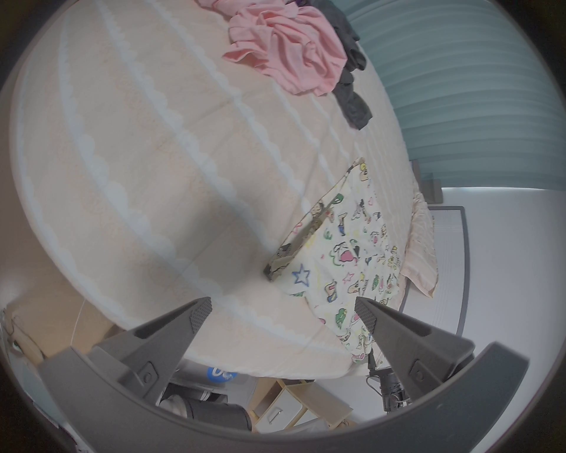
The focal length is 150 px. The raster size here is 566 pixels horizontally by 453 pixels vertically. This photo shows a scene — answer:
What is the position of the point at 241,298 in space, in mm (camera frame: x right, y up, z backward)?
(-44, -77, -152)

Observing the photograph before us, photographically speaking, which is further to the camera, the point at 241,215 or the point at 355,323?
the point at 355,323

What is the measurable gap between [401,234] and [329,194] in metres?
0.607

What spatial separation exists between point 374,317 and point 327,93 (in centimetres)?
37.6

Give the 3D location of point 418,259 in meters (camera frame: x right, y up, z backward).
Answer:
(0.745, -0.179, -0.651)

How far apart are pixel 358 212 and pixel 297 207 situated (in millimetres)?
151

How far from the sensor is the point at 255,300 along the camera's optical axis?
0.163 m

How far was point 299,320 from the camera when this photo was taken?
0.679 feet

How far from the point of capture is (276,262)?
6.55 inches

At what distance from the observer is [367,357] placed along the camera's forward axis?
1.143ft

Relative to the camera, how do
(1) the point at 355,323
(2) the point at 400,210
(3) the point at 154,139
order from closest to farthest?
(3) the point at 154,139, (1) the point at 355,323, (2) the point at 400,210

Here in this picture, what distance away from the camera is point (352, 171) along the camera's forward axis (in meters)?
0.277

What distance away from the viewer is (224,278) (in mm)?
142

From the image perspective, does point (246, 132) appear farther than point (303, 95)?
No

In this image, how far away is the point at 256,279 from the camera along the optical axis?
0.535 ft

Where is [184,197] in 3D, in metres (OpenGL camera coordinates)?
(-0.085, 0.025, -0.118)

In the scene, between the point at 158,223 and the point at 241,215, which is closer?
the point at 158,223

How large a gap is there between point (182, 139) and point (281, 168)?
11.4cm

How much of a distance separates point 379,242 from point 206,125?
0.457 m

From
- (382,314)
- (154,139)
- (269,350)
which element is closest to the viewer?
(382,314)

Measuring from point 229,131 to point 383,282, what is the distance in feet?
1.891

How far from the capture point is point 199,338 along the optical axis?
0.123 m

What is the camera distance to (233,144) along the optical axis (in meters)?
0.144
